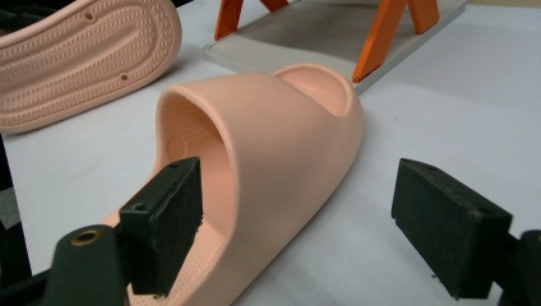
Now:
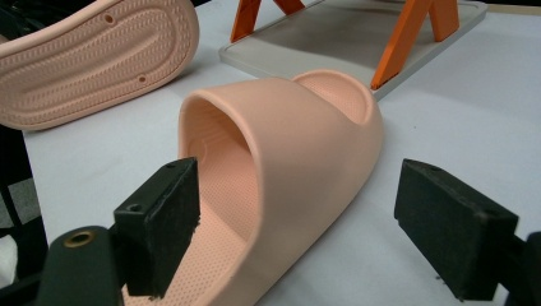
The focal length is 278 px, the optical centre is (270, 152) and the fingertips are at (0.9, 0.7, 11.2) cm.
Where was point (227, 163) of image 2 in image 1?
[208, 160]
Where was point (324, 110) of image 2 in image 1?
[303, 103]
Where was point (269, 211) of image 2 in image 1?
[246, 204]
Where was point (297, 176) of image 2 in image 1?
[275, 169]
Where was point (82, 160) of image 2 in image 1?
[63, 162]
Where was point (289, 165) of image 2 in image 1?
[266, 159]
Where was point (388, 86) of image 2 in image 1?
[370, 78]
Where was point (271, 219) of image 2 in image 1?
[249, 213]
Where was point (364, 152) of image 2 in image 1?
[344, 143]
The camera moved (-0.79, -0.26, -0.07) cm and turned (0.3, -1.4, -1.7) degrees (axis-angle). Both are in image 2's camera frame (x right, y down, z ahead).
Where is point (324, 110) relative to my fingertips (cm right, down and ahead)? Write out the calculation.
In image 1: (303, 103)
Lens distortion: small
With the camera's turn undone = (303, 103) rotated by (-0.3, 1.4, 1.7) degrees = (311, 105)
Disparity in x = 311 − 324 = -13 px
Pixels from centre = 311 − 270 = 41 px
Depth = (focal length × move right − pixels from centre × move ahead) ÷ disparity = (278 × (-0.79) − 41 × (-0.07)) ÷ (-13) = (-219.62 − (-2.87)) ÷ (-13) = -216.75 ÷ (-13) = 16.7 cm
Right of the camera = (x − centre x) × depth ÷ focal length = (324 − 270) × 16.7 ÷ 278 = 3.2 cm
Down from the camera = (y − centre y) × depth ÷ focal length = (110 − 152) × 16.7 ÷ 278 = -2.5 cm
From the fingertips = (right, down, depth) − fingertips = (3.2, -2.5, 16.7) − (0.9, 0.7, 11.2) = (2.3, -3.2, 5.5) cm
Between the fingers? no
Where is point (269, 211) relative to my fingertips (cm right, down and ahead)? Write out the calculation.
In image 1: (246, 204)
Lens distortion: small
With the camera's turn undone = (246, 204) rotated by (-0.3, 1.4, 1.7) degrees = (251, 205)
Disparity in x = 251 − 269 = -18 px
Pixels from centre = 251 − 270 = -19 px
Depth = (focal length × move right − pixels from centre × move ahead) ÷ disparity = (278 × (-0.79) − (-19) × (-0.07)) ÷ (-18) = (-219.62 − 1.33) ÷ (-18) = -220.95 ÷ (-18) = 12.3 cm
Right of the camera = (x − centre x) × depth ÷ focal length = (269 − 270) × 12.3 ÷ 278 = 0.0 cm
Down from the camera = (y − centre y) × depth ÷ focal length = (211 − 152) × 12.3 ÷ 278 = 2.6 cm
From the fingertips = (right, down, depth) − fingertips = (0.0, 2.6, 12.3) − (0.9, 0.7, 11.2) = (-0.9, 1.9, 1.1) cm
Between the fingers? no
